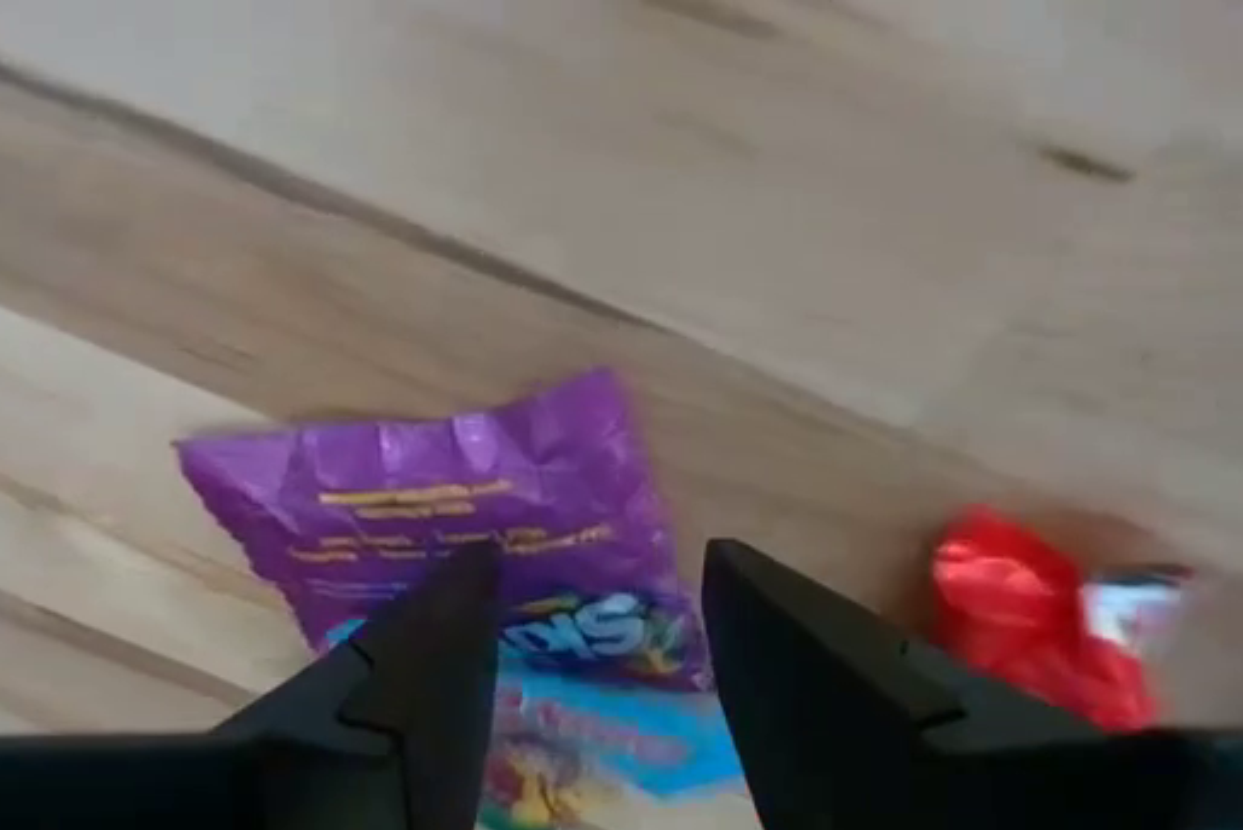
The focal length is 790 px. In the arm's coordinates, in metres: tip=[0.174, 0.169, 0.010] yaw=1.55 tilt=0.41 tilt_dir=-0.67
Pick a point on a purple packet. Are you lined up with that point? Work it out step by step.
Purple packet: pixel (438, 494)
Going straight down, the gripper lands at: (638, 474)
Gap right in the image ≈ -0.033 m
Gap up in the image ≈ -0.008 m
Image right, in the arm's axes = (cos(yaw), sin(yaw)) = (cos(1.55), sin(1.55)) = (0.021, 1.000)
Image up, in the arm's axes = (-sin(yaw), cos(yaw)) = (-1.000, 0.021)
Move = gap right · image right + gap up · image up = -0.033 · (0.021, 1.000) + (-0.008) · (-1.000, 0.021) = (0.007, -0.033) m
Target = tip + move = (0.174, 0.169) + (0.007, -0.033) = (0.181, 0.136) m
Distance to move = √(0.007² + (-0.033)²) = 0.034 m
Lined up (within 0.02 m)? 0.034 ≥ 0.02, so no
